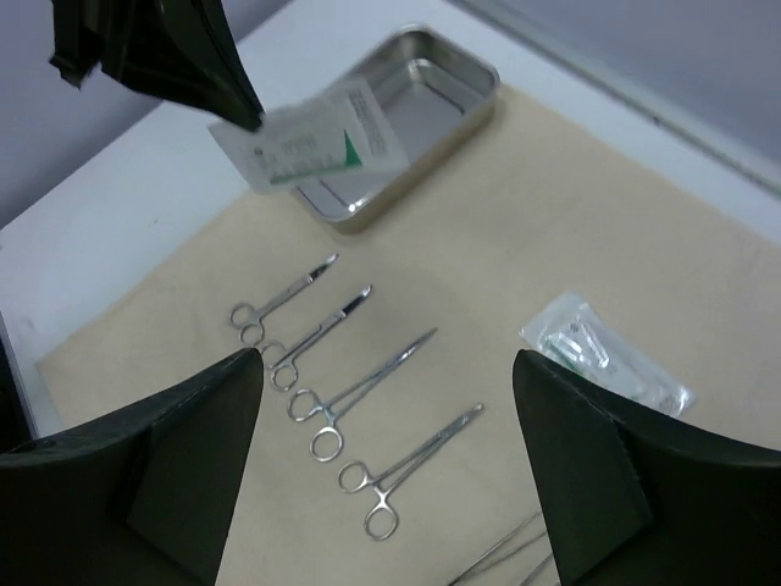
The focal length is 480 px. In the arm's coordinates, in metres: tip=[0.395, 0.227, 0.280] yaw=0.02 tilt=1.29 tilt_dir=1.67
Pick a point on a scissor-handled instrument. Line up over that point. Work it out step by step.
Scissor-handled instrument: at (372, 379)
Going straight down, the gripper lands at: (474, 444)
Error right in the picture ≈ -0.087 m
Error up in the picture ≈ 0.060 m
Picture right, in the arm's axes = (cos(yaw), sin(yaw)) = (cos(0.02), sin(0.02)) = (1.000, 0.020)
Picture up, in the arm's axes = (-sin(yaw), cos(yaw)) = (-0.020, 1.000)
Move = error right × picture right + error up × picture up = -0.087 × (1.000, 0.020) + 0.060 × (-0.020, 1.000) = (-0.088, 0.058) m
Target = tip + move = (0.395, 0.227) + (-0.088, 0.058) = (0.307, 0.285) m
Length of the move = √((-0.088)² + 0.058²) = 0.105 m
Lined up before moving (within 0.02 m)? 0.105 ≥ 0.02, so no
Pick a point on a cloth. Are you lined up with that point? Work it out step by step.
Cloth: at (535, 213)
Going straight down, the gripper lands at: (474, 444)
Error right in the picture ≈ 0.073 m
Error up in the picture ≈ 0.210 m
Picture right, in the arm's axes = (cos(yaw), sin(yaw)) = (cos(0.02), sin(0.02)) = (1.000, 0.020)
Picture up, in the arm's axes = (-sin(yaw), cos(yaw)) = (-0.020, 1.000)
Move = error right × picture right + error up × picture up = 0.073 × (1.000, 0.020) + 0.210 × (-0.020, 1.000) = (0.069, 0.211) m
Target = tip + move = (0.395, 0.227) + (0.069, 0.211) = (0.464, 0.438) m
Length of the move = √(0.069² + 0.211²) = 0.222 m
Lined up (within 0.02 m)? 0.222 ≥ 0.02, so no
